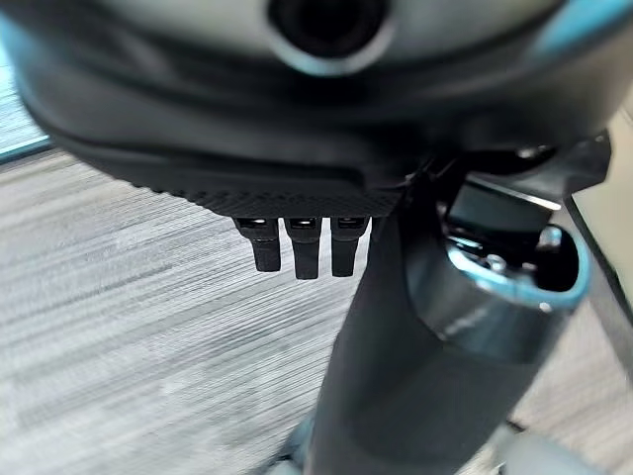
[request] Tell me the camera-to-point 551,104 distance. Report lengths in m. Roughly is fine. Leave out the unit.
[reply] 0.05
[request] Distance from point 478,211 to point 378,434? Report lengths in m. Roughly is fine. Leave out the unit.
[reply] 0.07
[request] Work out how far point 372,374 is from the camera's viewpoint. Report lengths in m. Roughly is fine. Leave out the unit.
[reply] 0.09
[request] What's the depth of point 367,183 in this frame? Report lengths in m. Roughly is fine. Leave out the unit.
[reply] 0.07
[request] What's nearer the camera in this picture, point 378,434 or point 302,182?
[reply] point 302,182
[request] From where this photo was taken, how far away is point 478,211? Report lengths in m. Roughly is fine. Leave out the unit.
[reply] 0.07
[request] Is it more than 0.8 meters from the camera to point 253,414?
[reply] No.
